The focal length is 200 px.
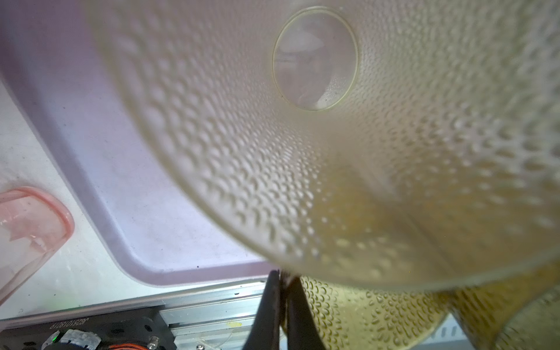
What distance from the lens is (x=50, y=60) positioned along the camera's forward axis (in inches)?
4.73

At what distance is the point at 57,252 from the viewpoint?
0.18 m

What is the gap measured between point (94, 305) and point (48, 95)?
0.673 feet

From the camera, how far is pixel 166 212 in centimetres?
16.1

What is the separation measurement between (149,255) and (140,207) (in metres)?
0.05

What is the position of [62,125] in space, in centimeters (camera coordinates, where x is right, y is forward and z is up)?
(-15.0, 13.5, 3.0)

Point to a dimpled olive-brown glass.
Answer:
[394,181]

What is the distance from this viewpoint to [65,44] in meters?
0.12

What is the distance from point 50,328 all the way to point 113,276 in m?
0.11

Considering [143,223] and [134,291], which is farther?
[134,291]

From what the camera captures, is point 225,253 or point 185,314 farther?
point 185,314

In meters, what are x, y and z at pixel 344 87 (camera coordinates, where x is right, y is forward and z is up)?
(0.041, 0.124, 0.051)

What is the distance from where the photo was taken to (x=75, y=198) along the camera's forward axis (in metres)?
0.16

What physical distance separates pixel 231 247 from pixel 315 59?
15.4cm

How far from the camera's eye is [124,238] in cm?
17.1

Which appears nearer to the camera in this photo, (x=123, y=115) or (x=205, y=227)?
(x=123, y=115)

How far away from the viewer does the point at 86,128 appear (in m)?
0.14

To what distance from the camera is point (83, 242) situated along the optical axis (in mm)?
177
